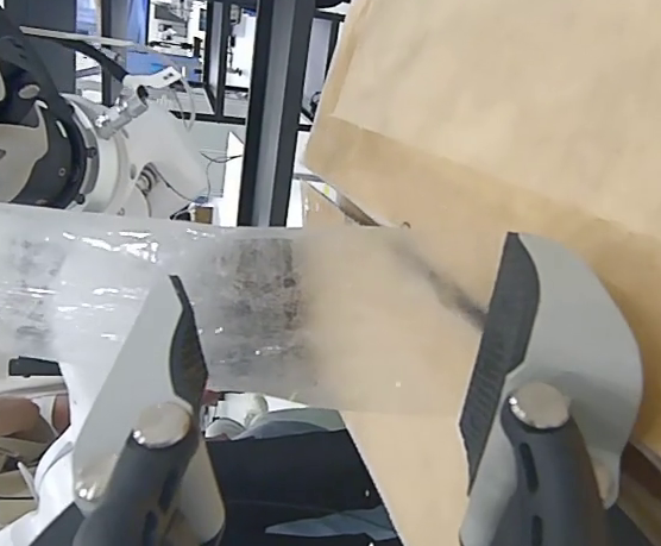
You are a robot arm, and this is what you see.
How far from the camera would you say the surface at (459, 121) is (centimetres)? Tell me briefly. In camera coordinates, the surface at (459, 121) has a depth of 17.6 cm.
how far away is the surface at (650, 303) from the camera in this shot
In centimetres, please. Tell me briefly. The camera is separated from the surface at (650, 303) by 9.2 cm.
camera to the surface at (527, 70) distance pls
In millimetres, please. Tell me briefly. The estimated depth of the surface at (527, 70) from the camera is 148 mm.
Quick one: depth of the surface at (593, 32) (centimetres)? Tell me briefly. The camera is separated from the surface at (593, 32) by 12.5 cm.
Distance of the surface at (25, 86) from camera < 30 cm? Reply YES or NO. YES
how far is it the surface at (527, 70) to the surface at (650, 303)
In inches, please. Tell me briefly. distance from the surface at (527, 70) to the surface at (650, 303) is roughly 3.2 in
